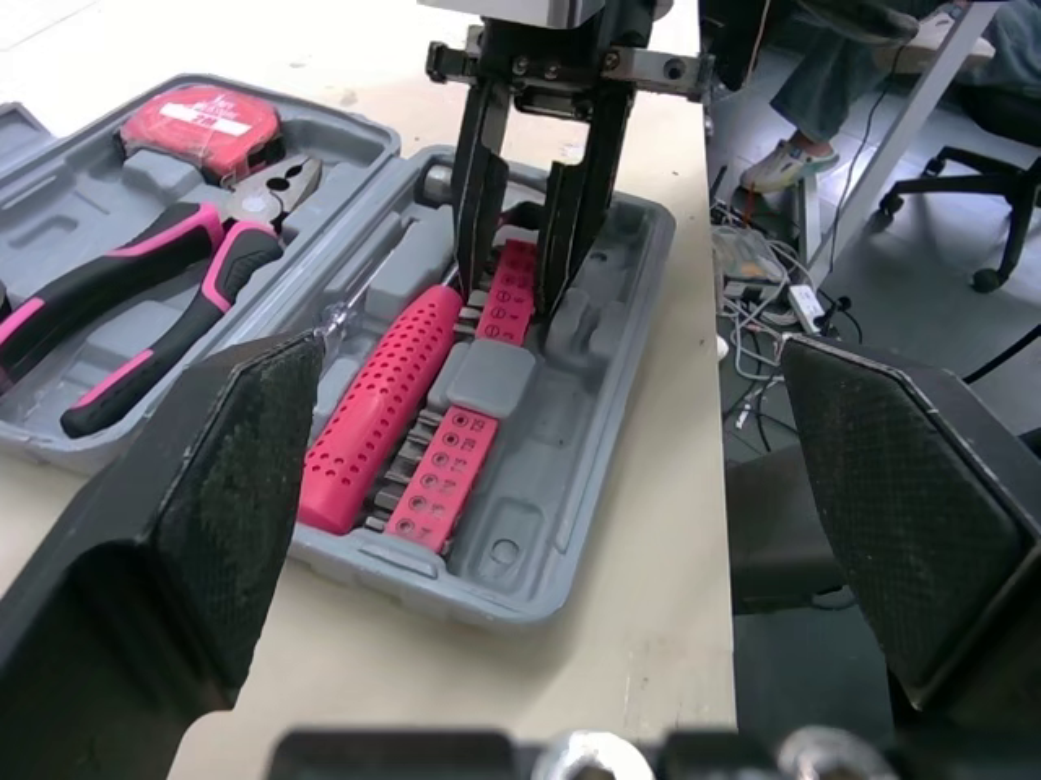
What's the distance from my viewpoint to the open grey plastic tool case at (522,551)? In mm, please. About 180 mm.
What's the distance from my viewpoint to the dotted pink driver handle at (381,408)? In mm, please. About 189 mm.
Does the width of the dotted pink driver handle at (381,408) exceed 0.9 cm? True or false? True.
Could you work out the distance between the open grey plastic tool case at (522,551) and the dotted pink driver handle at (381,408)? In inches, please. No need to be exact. About 2 in.
